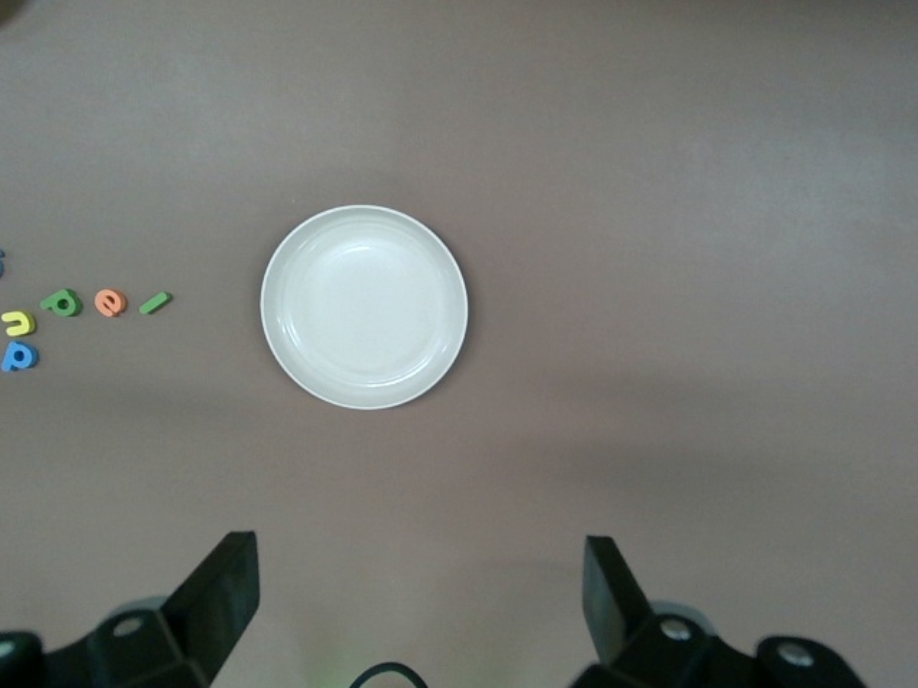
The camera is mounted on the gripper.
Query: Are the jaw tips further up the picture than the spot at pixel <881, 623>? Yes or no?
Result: Yes.
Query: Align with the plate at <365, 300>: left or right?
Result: To grasp the plate at <365, 300>, the jaws have to slide left.
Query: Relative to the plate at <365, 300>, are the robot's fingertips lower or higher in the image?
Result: In the image, the robot's fingertips appear lower than the plate at <365, 300>.
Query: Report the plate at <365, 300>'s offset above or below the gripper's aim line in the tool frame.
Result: For the arm to point straight at the plate at <365, 300>, its up/down shift in the gripper's own frame is 6.0 centimetres up.
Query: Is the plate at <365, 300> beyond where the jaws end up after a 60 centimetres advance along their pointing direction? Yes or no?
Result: no
